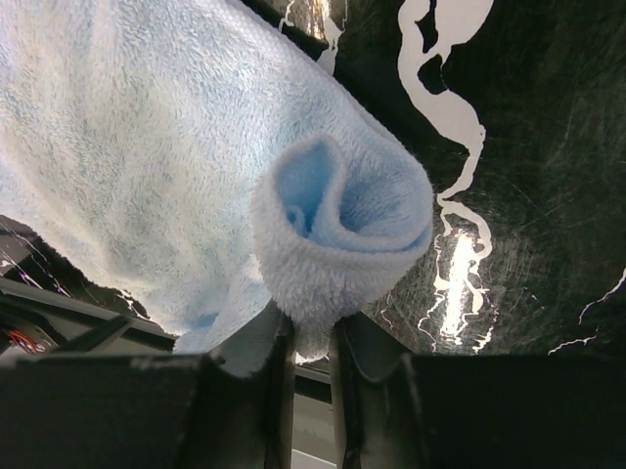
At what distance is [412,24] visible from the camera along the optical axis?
96 mm

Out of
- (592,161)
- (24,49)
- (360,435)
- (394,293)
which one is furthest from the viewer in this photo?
(394,293)

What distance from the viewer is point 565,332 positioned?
0.485 ft

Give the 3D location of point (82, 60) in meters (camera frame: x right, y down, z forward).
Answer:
(-0.076, -0.058, 0.123)

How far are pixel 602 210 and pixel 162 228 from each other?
16.0 centimetres

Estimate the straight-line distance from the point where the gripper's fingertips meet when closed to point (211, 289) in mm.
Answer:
62

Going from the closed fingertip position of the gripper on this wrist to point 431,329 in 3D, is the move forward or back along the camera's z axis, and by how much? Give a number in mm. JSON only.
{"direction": "forward", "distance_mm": 26}

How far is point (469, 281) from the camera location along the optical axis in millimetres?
147

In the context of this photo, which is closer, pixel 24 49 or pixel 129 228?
pixel 24 49

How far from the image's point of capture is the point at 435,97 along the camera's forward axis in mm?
106

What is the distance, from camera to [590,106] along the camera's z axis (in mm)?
94

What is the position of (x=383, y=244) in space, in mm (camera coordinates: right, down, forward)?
(18, 2, 105)

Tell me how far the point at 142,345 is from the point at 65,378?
0.33 meters

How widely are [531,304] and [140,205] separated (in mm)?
161

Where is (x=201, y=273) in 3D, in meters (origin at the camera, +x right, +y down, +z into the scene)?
(-0.055, 0.016, 0.181)

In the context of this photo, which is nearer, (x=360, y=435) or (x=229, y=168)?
(x=360, y=435)

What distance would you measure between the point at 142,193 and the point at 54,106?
43 mm

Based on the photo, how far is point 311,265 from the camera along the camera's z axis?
102mm

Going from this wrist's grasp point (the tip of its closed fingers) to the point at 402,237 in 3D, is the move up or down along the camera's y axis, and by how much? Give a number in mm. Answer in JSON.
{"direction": "up", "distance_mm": 20}

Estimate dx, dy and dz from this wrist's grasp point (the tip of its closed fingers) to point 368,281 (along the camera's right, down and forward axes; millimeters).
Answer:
(16, -7, -43)

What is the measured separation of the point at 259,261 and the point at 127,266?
11.1cm

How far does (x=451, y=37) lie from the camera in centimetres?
9.5

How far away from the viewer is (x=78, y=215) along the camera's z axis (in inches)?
6.90

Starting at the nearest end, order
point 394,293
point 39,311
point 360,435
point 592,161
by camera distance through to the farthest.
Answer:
point 360,435
point 592,161
point 394,293
point 39,311

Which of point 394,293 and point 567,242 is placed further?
point 394,293

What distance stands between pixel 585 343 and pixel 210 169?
0.516 ft

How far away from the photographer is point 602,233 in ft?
0.38
